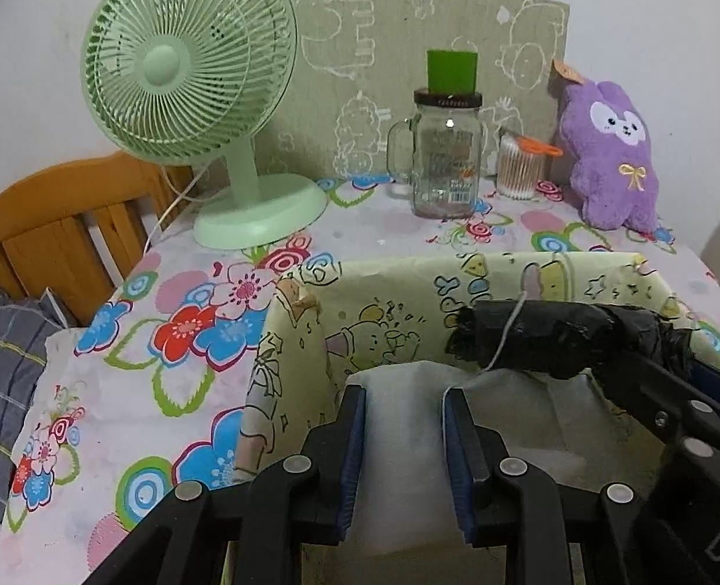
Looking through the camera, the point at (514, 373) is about 121 millimetres away.
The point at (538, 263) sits 158 millimetres from the camera.
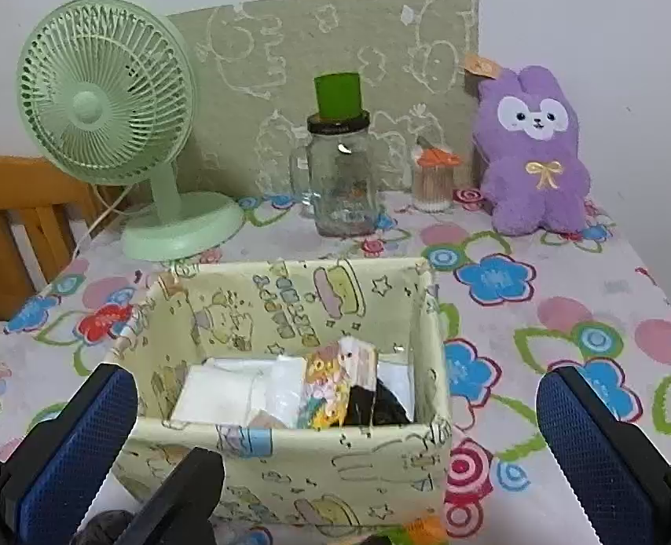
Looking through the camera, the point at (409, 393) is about 342 millimetres away.
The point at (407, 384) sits 348 millimetres from the camera.
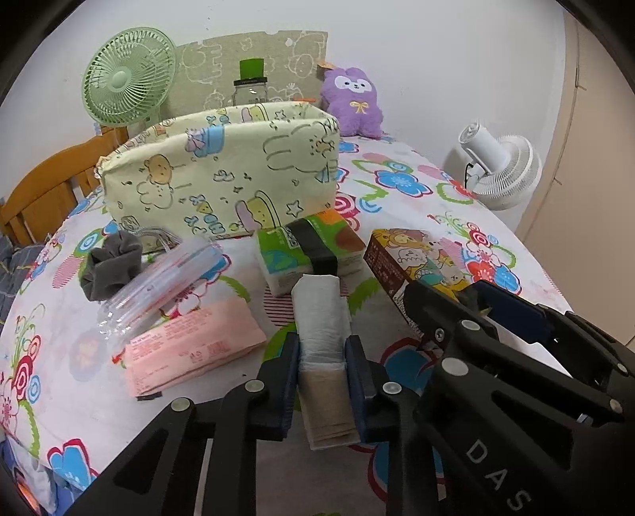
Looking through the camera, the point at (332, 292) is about 134 millimetres away.
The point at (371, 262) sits 146 millimetres from the camera.
